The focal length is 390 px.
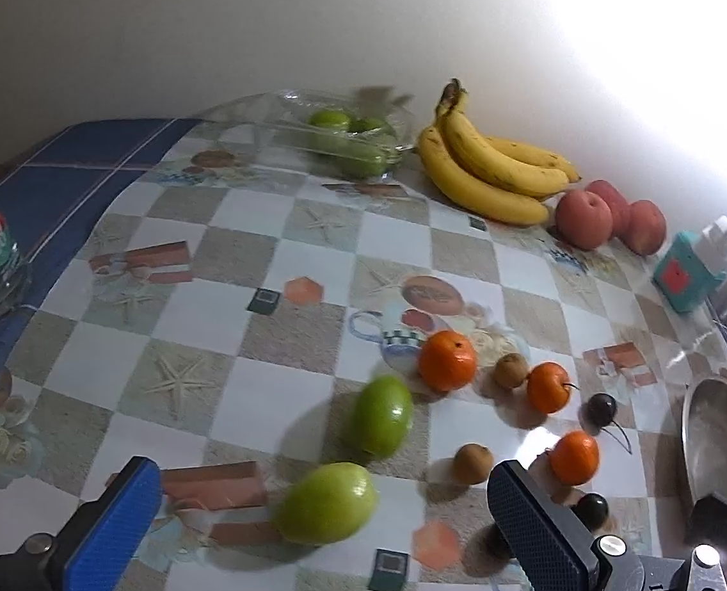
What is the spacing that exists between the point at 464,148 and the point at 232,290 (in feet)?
0.952

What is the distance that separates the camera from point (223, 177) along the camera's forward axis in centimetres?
39.5

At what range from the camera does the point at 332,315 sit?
29.1 centimetres

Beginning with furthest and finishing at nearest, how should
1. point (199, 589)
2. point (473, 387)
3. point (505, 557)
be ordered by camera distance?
1. point (473, 387)
2. point (505, 557)
3. point (199, 589)

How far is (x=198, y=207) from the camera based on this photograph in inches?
13.61

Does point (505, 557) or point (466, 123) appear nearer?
point (505, 557)

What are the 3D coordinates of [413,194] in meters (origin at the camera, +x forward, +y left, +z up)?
(0.434, -0.057, 0.115)

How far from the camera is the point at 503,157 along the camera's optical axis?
40.3 cm

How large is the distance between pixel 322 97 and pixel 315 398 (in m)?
0.414

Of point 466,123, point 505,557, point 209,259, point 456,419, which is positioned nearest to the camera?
point 505,557

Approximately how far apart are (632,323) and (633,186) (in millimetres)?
288

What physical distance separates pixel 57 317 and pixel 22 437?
10.4 cm

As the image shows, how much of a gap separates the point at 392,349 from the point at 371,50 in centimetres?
40.1

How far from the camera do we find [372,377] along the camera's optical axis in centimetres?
26.1

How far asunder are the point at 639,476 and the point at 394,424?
228 mm

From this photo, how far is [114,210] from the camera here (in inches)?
12.83

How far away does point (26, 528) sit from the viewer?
13.6 cm

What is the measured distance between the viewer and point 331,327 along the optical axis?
0.929ft

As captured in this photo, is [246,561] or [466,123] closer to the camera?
[246,561]

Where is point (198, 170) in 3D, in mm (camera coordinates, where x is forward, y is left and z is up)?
(403, 182, 147)

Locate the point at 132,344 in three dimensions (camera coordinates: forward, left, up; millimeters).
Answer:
(241, 162, -31)

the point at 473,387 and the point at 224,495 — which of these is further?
the point at 473,387

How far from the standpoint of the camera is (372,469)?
0.216 metres
